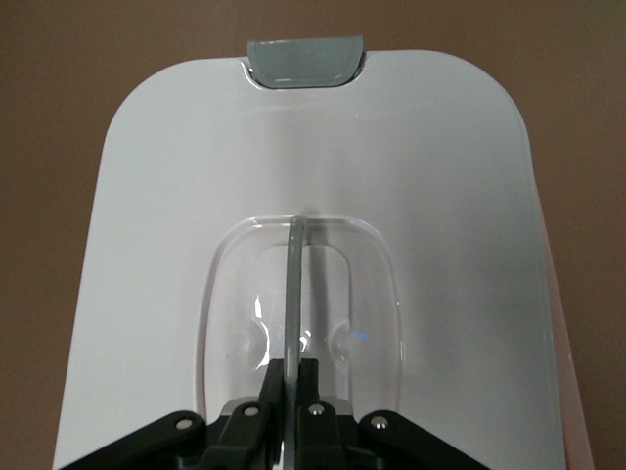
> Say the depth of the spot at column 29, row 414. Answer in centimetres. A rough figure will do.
Maybe 32 cm.
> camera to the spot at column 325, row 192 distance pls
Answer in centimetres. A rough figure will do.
It's roughly 24 cm from the lens.
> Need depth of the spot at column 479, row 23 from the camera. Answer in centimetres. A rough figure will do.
The depth is 36 cm.
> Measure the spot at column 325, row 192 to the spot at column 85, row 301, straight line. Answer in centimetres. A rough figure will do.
approx 16 cm
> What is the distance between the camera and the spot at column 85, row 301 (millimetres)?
That's 228 mm.
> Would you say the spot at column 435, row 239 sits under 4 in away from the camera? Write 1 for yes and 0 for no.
0
